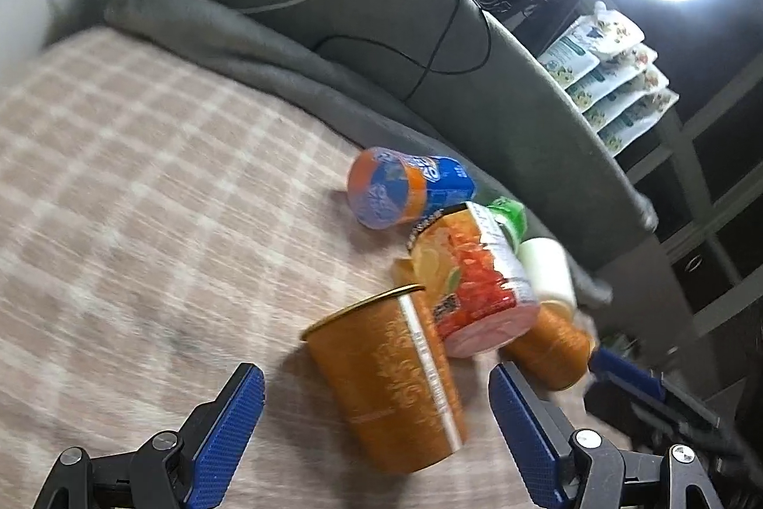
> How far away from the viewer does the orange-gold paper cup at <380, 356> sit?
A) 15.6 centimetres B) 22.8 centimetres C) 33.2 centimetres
A
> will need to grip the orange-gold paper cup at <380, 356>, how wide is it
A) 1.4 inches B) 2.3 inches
B
